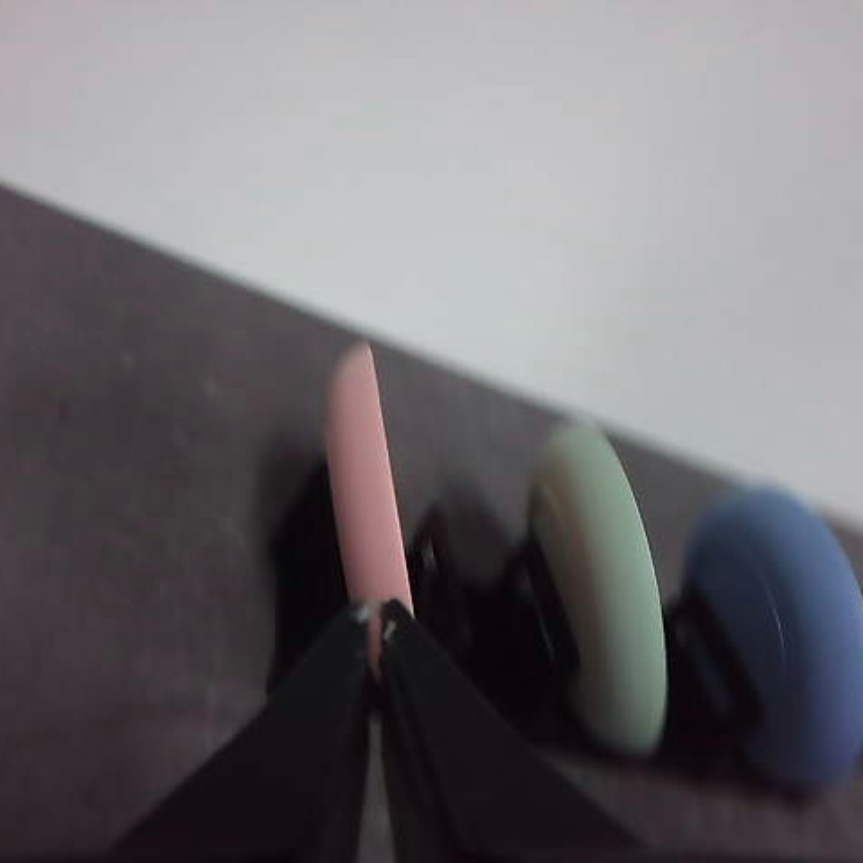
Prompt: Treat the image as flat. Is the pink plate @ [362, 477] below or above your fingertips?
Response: Above.

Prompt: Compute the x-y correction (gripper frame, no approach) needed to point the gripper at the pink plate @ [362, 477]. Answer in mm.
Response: 7 millimeters to the left, 73 millimeters down.

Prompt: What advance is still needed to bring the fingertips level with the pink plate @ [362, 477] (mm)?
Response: Around 225 millimeters.

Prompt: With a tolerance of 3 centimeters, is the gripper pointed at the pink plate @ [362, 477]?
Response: No.

